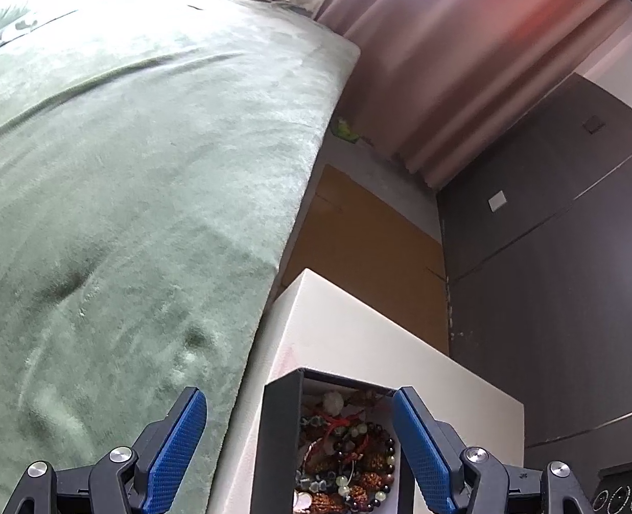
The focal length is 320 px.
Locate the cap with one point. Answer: I can't spot any cap.
How far off is the cream table @ (346, 331) from whoever took this picture in mm? Answer in a sentence. Answer: That's 296 millimetres.
Please report the distance between the lens and the point at (262, 378). Give it in mm. Tell me briefly. Answer: Roughly 232 millimetres.
Locate the green blanket and estimate the distance from the camera (mm). Answer: (91, 208), 222 millimetres
Locate a black box and estimate the distance from the camera (mm). Answer: (275, 464), 160 millimetres
Is the point at (140, 236) more remote from the camera than the point at (317, 140)? Answer: nope
